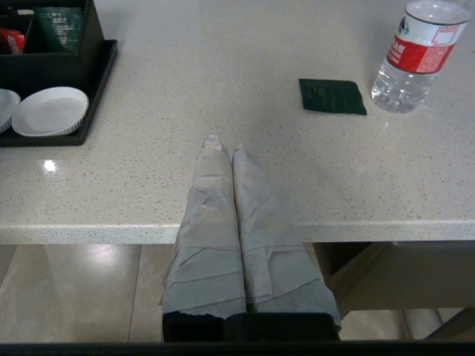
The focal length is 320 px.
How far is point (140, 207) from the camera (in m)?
0.353
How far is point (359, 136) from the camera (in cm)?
40.5
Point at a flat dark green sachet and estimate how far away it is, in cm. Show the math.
Pixel: (332, 96)
Opposite edges: (301, 94), (362, 98)
Size in the image = √((362 − 301)² + (98 − 94)²) = 61 px
True size ≈ 8.4 cm
Distance = focal length × true size / size in the image = 320 × 8.4 / 61 = 44.1 cm
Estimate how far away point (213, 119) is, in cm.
43.6
